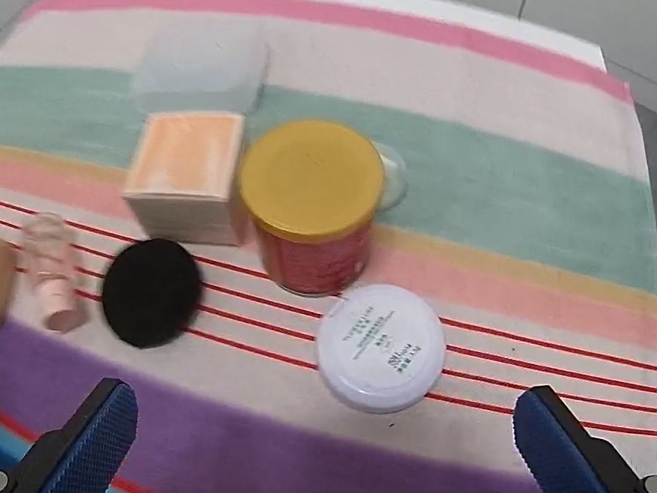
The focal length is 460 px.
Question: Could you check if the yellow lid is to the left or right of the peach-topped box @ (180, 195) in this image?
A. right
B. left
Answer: A.

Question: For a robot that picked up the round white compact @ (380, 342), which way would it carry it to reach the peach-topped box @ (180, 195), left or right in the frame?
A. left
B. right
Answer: A.

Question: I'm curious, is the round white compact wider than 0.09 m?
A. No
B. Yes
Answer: A.

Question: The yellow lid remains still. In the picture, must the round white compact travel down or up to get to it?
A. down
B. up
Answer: B.

